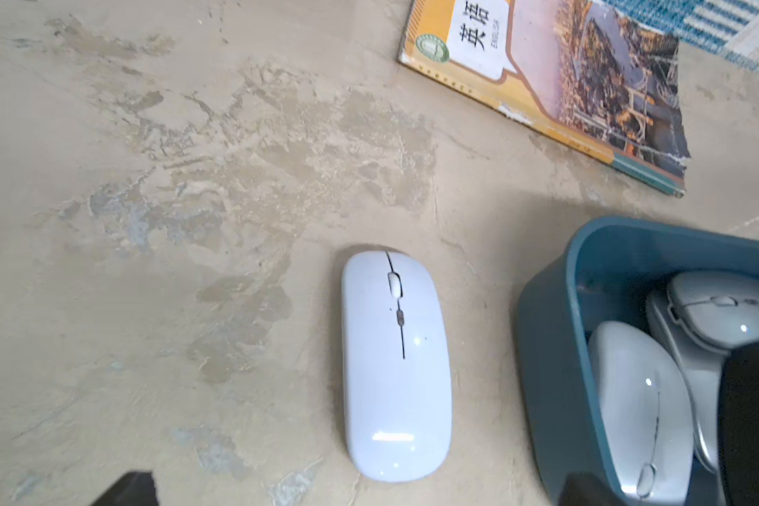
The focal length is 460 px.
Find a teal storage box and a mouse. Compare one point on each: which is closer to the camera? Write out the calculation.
Teal storage box: pixel (621, 257), depth ≈ 28.8 cm
Mouse: pixel (396, 352), depth ≈ 22.5 cm
Depths: 22.5 < 28.8
Answer: mouse
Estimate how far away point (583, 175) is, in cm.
36.2
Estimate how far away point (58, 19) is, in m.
0.274
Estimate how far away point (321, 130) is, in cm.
30.0
